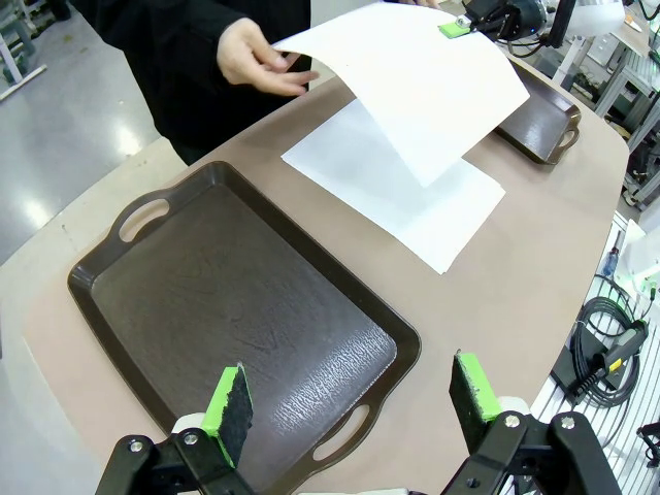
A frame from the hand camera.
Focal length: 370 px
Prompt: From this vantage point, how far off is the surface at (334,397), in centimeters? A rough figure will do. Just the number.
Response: 40

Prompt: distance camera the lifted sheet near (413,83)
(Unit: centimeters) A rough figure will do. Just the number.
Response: 39

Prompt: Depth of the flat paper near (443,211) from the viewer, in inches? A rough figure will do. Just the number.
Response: 21

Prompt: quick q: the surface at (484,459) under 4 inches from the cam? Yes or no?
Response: Yes.

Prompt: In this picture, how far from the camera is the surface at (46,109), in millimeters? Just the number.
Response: 1831

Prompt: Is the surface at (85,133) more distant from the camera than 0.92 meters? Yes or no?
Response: Yes.

